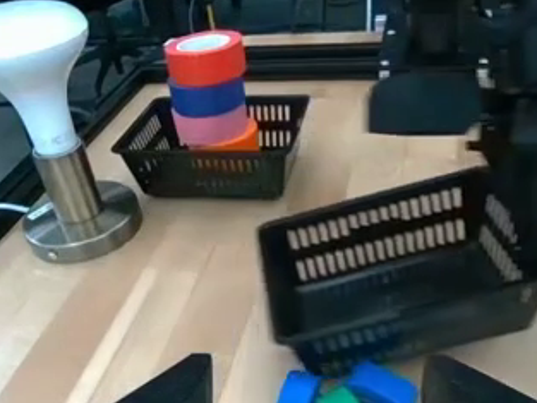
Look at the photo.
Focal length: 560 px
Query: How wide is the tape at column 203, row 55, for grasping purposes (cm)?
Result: 6.1 cm
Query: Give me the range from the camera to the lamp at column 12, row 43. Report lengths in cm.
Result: 35.9 cm
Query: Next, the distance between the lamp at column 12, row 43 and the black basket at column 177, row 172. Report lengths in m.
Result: 0.164 m
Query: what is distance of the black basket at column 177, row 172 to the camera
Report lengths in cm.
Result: 48.4 cm
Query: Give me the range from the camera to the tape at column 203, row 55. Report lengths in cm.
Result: 42.7 cm
